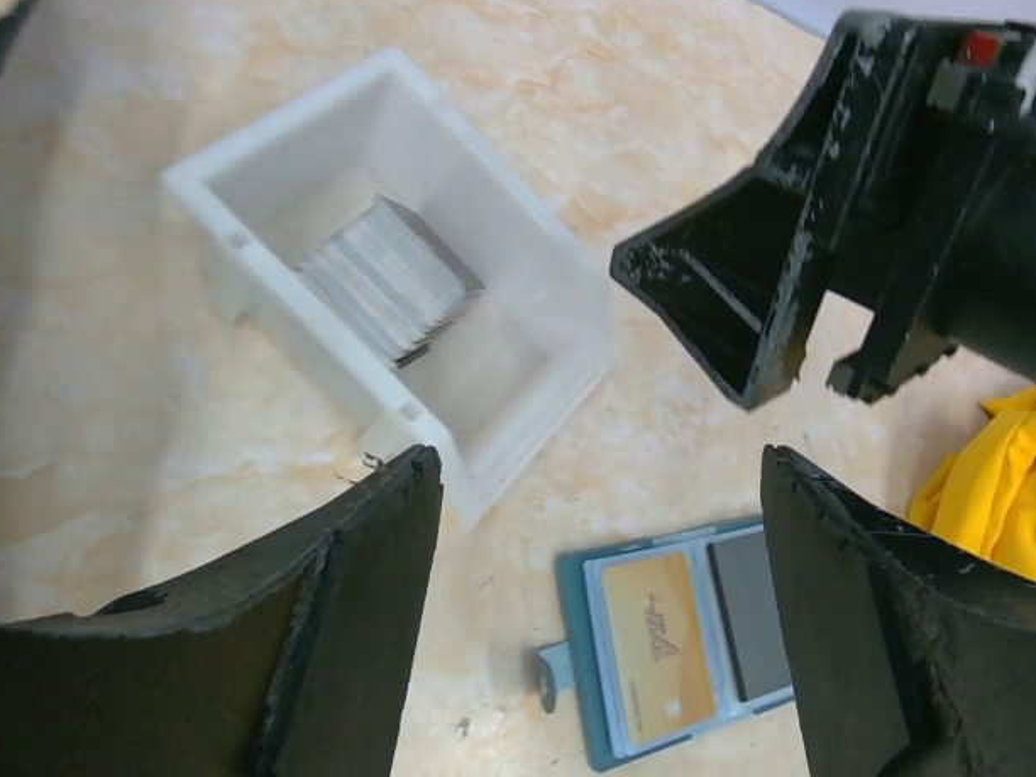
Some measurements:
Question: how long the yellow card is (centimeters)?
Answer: Estimated 8.5cm.

